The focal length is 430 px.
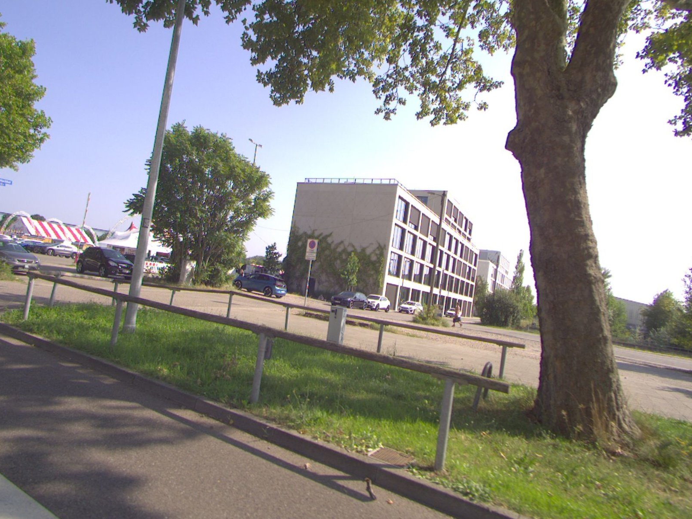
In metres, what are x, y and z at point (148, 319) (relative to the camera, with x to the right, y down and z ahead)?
(-3.74, 1.10, 7.90)

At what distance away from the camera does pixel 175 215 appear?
79.7 ft

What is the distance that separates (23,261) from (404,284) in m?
44.5

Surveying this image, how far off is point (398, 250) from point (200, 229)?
31.1 meters

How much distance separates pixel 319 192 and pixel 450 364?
48154 millimetres

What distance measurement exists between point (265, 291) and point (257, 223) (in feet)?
19.8

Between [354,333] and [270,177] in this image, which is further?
[270,177]

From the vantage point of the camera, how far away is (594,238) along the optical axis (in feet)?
17.2

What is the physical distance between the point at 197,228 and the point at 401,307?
2913 cm

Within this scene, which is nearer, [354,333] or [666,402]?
[666,402]

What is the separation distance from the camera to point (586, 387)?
193 inches

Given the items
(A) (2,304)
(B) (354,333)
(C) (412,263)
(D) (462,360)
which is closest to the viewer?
(A) (2,304)

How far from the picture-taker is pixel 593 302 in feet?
16.6

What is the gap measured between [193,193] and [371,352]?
24563 millimetres

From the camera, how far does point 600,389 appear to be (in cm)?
488

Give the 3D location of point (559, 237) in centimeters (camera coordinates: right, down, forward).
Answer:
(255, -25, 526)

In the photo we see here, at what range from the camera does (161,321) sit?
8.16 m

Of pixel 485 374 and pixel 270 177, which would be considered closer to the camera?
pixel 485 374

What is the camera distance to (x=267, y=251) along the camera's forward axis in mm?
51604

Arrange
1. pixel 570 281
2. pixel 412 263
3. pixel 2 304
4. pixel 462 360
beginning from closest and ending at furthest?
pixel 570 281
pixel 2 304
pixel 462 360
pixel 412 263

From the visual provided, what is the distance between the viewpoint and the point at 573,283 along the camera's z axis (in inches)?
202

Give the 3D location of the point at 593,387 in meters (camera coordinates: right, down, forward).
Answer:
(2.76, 1.39, 4.89)

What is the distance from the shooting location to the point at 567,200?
5287 mm
